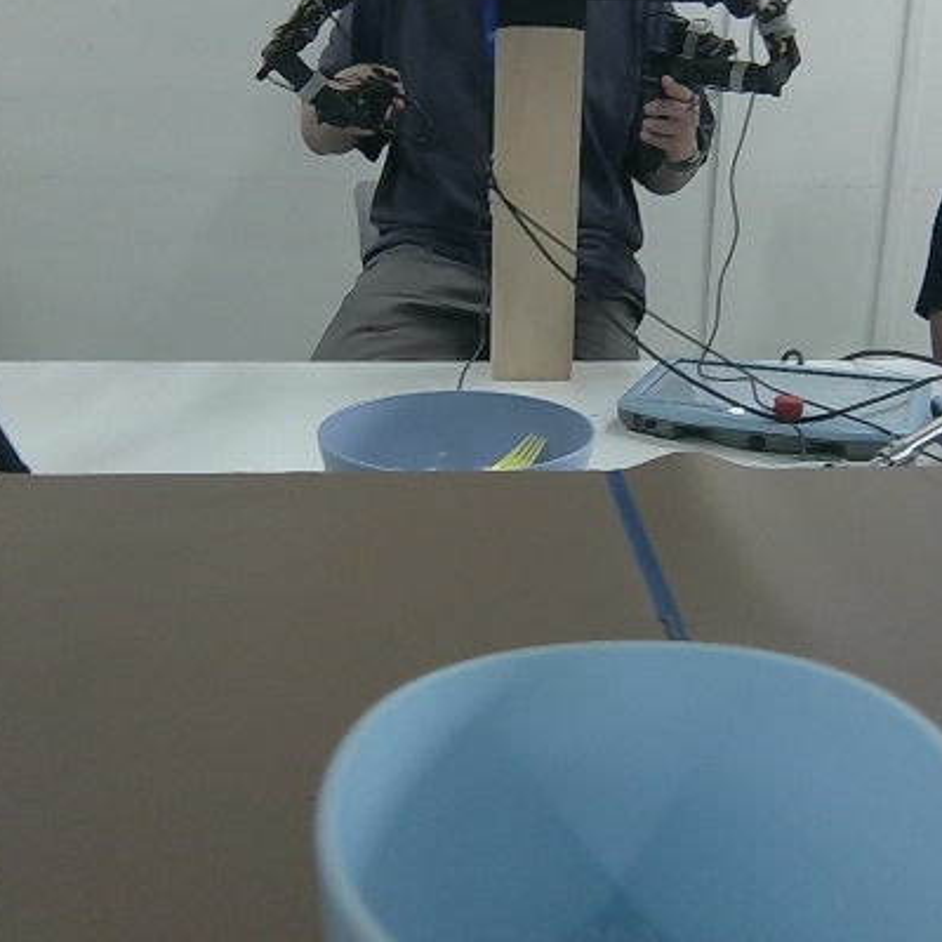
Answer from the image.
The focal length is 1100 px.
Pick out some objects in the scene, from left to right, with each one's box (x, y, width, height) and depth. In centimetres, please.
- light blue bowl: [318, 391, 275, 80]; 84.3 cm
- wooden post: [490, 26, 94, 356]; 120.1 cm
- yellow fork: [490, 433, 56, 38]; 83.6 cm
- red button: [772, 393, 33, 31]; 103.4 cm

